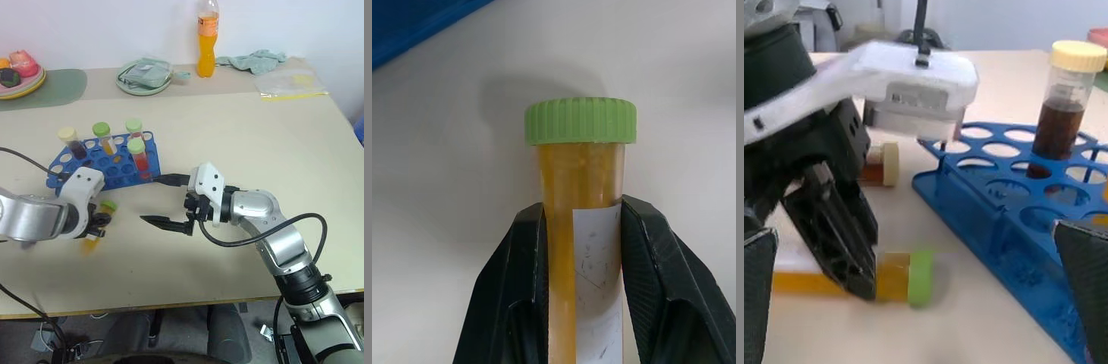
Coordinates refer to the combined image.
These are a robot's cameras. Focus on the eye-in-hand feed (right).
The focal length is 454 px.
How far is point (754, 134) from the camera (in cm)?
18.5
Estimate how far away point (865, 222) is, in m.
0.252
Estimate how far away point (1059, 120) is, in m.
0.296
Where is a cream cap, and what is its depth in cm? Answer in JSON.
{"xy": [891, 165], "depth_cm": 34.8}
